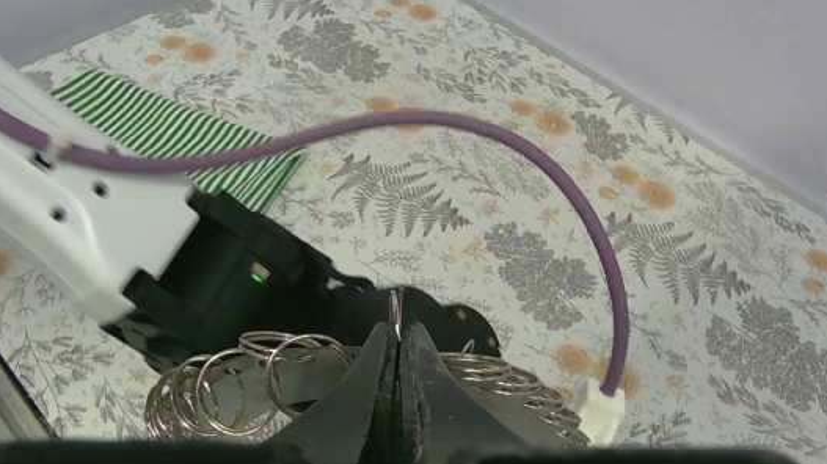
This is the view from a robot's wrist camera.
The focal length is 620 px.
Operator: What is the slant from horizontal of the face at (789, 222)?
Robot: 0°
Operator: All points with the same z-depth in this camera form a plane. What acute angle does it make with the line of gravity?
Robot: 52°
